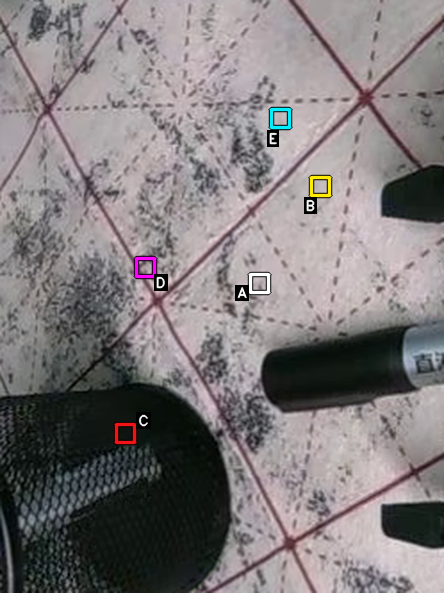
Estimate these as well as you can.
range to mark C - 8.7 inches
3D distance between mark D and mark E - 2.9 inches
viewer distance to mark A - 9.4 inches
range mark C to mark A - 2.6 inches
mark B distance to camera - 9.0 inches
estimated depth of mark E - 9.3 inches
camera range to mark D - 10.6 inches
